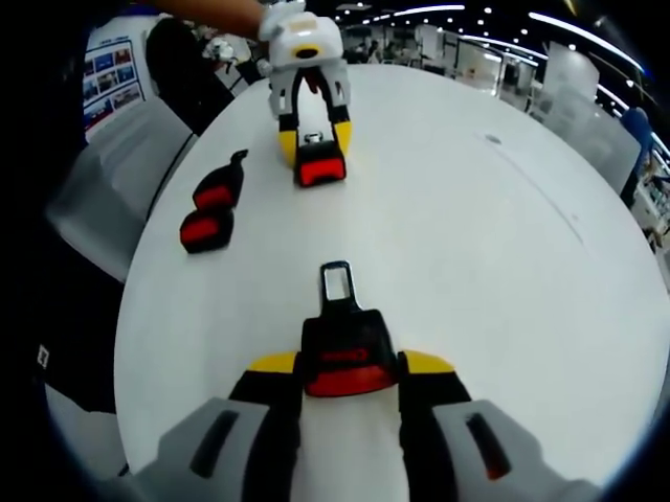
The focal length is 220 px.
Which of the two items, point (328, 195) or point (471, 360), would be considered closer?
point (471, 360)

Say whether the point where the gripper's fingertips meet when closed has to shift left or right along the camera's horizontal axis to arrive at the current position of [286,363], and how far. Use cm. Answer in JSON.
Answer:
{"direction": "left", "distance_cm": 3.0}

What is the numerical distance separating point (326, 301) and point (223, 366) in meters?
0.088

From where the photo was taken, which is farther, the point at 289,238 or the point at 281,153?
the point at 281,153

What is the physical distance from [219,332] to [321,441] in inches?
4.10

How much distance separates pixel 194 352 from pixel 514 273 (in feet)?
0.879

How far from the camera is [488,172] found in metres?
0.238

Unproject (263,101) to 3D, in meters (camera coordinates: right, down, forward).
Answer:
(-0.258, -0.494, 0.545)

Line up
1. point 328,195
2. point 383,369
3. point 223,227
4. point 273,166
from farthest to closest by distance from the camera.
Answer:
point 273,166, point 328,195, point 223,227, point 383,369

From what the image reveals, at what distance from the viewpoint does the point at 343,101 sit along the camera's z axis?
0.210 metres

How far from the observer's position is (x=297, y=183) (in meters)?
0.232

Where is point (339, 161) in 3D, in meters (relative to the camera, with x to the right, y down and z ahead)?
(-0.004, -0.092, 0.201)

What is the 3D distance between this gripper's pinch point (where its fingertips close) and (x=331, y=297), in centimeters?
4.3

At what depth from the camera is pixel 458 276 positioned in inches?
6.01

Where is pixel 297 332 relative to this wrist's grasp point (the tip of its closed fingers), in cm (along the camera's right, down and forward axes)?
(-3.4, -1.2, 1.2)

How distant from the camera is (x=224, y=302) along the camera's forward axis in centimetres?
15.2

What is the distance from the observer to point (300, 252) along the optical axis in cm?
17.5

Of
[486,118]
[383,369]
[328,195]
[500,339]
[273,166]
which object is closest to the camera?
[383,369]

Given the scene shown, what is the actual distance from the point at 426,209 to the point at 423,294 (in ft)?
0.293

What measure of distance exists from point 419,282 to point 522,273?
0.341 feet

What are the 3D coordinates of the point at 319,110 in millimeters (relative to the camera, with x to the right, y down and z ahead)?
(-53, -319, 404)

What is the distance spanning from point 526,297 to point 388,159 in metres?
0.217

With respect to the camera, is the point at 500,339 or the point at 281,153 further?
the point at 281,153

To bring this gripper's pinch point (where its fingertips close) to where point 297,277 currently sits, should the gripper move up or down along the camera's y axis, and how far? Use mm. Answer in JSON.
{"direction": "up", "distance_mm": 46}

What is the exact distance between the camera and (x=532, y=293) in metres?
0.136

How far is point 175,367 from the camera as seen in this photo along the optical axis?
0.118 meters

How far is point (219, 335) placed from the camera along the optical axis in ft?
0.446
